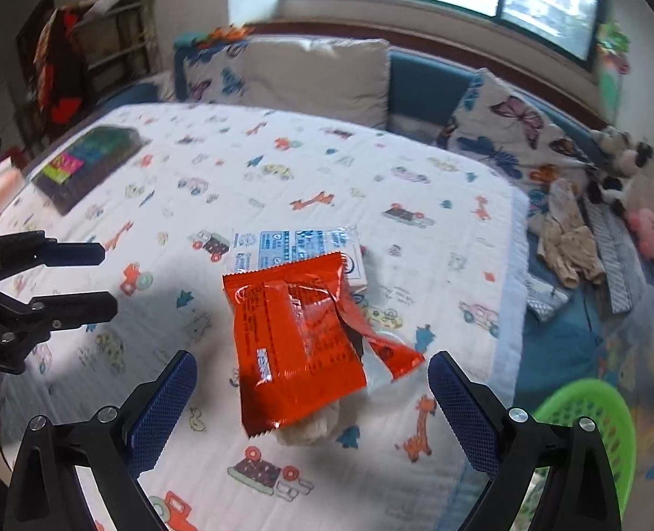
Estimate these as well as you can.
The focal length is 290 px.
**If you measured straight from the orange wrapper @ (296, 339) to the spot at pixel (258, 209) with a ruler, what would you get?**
8.0 inches

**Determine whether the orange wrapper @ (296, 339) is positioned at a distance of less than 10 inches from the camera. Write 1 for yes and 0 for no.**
1

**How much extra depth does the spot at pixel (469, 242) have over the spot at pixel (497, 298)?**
1.8 inches

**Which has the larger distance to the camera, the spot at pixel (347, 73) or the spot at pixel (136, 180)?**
the spot at pixel (347, 73)

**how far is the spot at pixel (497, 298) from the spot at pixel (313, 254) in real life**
7.5 inches

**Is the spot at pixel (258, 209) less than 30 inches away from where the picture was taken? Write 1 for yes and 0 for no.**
1

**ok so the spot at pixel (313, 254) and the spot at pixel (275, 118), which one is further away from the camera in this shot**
the spot at pixel (275, 118)

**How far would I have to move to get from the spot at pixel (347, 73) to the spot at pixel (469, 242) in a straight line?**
35.9 inches

